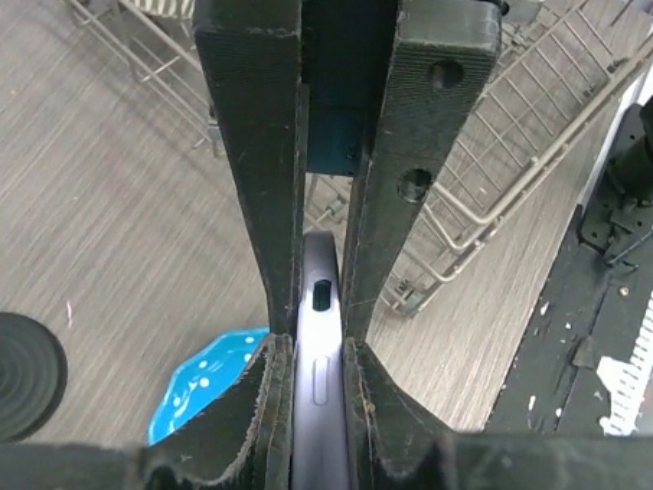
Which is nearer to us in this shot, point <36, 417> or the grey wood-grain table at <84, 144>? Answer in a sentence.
Looking at point <36, 417> and the grey wood-grain table at <84, 144>, the camera sits closer to point <36, 417>.
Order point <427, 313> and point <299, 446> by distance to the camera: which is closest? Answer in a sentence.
Of point <427, 313> and point <299, 446>, the lower depth value goes to point <299, 446>.
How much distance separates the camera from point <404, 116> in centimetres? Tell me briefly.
Point <404, 116> sits 13.3 cm from the camera.
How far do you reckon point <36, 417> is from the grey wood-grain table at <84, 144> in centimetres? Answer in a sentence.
In the real scene, point <36, 417> and the grey wood-grain table at <84, 144> are separated by 26.1 cm, point to point.
